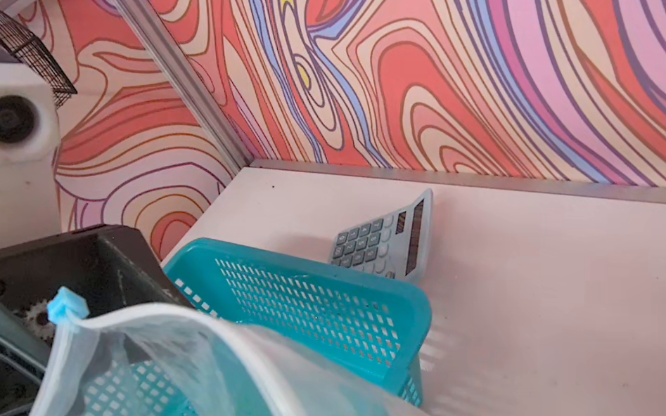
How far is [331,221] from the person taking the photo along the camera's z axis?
65.3cm

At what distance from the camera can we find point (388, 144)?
676 millimetres

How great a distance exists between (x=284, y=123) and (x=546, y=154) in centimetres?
43.2

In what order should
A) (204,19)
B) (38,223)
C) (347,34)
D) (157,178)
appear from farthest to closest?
(157,178)
(204,19)
(347,34)
(38,223)

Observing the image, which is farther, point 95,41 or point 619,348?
point 95,41

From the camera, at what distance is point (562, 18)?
1.410 feet

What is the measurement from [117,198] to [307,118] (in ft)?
1.126

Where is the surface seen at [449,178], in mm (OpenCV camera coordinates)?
(151, -33, 621)

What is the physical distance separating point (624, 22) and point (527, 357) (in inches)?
10.65

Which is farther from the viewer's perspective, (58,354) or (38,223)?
(38,223)

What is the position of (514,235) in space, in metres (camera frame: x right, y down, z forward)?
(0.187, 0.028, 0.481)

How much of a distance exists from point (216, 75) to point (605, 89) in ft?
1.988

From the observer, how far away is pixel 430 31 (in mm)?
524

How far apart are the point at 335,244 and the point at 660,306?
1.136 feet

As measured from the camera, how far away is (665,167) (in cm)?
44.6

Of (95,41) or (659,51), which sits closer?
(659,51)

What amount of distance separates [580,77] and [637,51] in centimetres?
5.2

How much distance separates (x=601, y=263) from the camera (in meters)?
0.409

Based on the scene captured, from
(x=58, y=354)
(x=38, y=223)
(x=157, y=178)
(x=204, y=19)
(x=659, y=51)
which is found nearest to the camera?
(x=58, y=354)

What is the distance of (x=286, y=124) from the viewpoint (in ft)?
2.652

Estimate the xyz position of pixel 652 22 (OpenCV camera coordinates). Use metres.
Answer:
(0.255, -0.136, 0.386)

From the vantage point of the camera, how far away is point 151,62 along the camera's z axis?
0.839 meters

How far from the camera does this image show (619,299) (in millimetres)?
378
